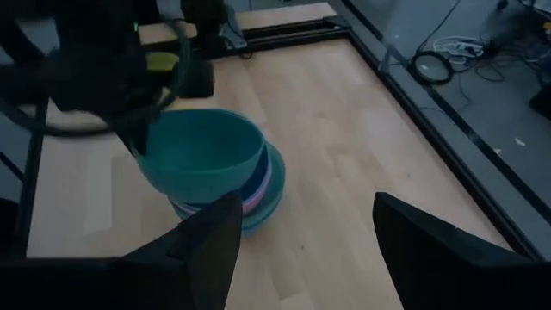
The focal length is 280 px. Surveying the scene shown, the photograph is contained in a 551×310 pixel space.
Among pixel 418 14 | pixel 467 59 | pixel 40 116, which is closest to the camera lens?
pixel 40 116

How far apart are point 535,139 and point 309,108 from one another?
165.1 cm

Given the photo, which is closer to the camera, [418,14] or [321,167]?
[321,167]

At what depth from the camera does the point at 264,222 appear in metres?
0.45

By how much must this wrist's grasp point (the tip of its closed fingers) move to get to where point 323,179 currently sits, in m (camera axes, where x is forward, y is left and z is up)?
(0.396, -0.071, -0.023)

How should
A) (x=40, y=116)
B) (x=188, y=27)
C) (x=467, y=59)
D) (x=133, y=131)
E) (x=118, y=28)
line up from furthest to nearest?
(x=467, y=59), (x=188, y=27), (x=40, y=116), (x=133, y=131), (x=118, y=28)

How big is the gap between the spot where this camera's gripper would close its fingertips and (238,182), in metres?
0.24

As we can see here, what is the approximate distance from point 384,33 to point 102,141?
6.723 feet

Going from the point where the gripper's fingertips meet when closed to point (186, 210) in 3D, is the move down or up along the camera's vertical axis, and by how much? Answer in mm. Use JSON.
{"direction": "down", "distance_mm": 52}

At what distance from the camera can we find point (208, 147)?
0.39 meters

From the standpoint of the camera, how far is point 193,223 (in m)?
0.08

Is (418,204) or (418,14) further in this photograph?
(418,14)

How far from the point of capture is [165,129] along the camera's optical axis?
35.3 centimetres

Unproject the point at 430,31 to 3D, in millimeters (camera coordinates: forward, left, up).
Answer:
(2069, -1139, 929)

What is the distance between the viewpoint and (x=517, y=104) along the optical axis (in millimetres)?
1688

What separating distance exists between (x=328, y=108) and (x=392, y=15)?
199.6 centimetres

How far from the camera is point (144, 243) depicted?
0.42 m

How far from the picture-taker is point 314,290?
15.76 inches

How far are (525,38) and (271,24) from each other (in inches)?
90.21

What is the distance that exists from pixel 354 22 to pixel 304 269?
6.873ft

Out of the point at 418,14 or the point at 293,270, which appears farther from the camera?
the point at 418,14

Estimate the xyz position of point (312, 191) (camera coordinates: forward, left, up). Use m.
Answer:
(0.490, -0.061, -0.062)

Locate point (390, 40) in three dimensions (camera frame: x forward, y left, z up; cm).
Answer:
(196.8, -79.4, 81.4)

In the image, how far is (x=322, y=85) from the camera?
644 millimetres

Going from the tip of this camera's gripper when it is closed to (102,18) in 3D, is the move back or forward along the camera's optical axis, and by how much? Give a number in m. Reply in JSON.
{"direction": "forward", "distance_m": 0.114}

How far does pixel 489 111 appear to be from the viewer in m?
1.64

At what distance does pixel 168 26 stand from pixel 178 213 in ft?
1.86
